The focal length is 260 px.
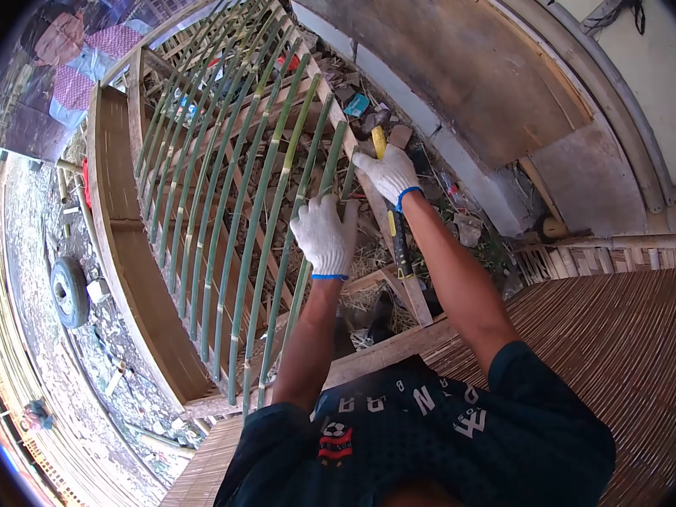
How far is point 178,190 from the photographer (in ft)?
1.63

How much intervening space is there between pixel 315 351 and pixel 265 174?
13.34 inches

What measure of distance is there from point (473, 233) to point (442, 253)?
0.96 m

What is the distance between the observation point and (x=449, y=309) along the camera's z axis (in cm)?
34.2

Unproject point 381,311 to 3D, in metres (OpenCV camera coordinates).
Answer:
(0.209, 0.281, 1.220)

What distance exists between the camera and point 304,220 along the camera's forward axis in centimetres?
44.6

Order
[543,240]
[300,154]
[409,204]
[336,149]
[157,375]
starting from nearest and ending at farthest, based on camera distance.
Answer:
[409,204], [336,149], [157,375], [543,240], [300,154]

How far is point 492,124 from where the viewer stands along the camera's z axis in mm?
744

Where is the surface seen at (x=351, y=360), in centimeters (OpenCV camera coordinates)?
(2.6, 21.9, 50.4)

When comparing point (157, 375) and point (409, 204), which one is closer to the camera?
point (409, 204)

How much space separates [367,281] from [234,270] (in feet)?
2.37

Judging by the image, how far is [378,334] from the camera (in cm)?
122.2

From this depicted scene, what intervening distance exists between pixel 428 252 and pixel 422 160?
1018 mm

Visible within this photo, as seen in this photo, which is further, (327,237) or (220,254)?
(220,254)

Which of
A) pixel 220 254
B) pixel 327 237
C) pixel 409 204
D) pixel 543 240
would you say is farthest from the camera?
pixel 220 254

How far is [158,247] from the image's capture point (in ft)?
1.68

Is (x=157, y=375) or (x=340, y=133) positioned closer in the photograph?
(x=340, y=133)

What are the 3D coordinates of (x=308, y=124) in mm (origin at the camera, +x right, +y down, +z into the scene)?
(-162, -684, 1254)

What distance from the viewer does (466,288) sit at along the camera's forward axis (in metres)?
0.32

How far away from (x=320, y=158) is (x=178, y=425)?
2.09m

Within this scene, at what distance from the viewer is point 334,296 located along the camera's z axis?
42.7 centimetres

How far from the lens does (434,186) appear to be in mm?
1245

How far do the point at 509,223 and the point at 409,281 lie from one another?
828mm
